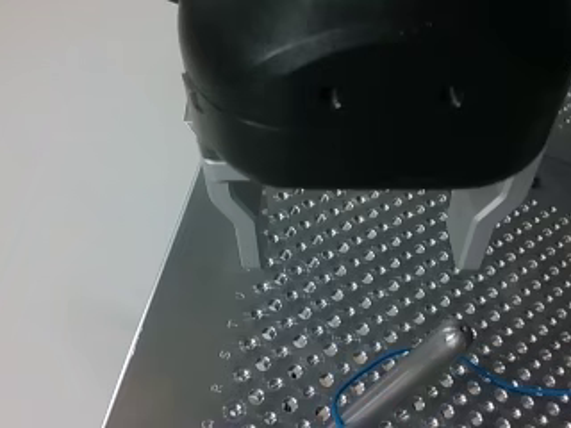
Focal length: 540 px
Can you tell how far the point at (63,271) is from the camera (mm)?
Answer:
326 mm
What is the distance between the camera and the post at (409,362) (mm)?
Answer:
191 mm
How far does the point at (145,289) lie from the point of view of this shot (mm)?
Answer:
332 mm
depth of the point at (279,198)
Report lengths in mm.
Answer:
398 mm
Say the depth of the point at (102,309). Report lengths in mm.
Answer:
318 mm
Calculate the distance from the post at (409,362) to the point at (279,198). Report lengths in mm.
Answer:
222 mm
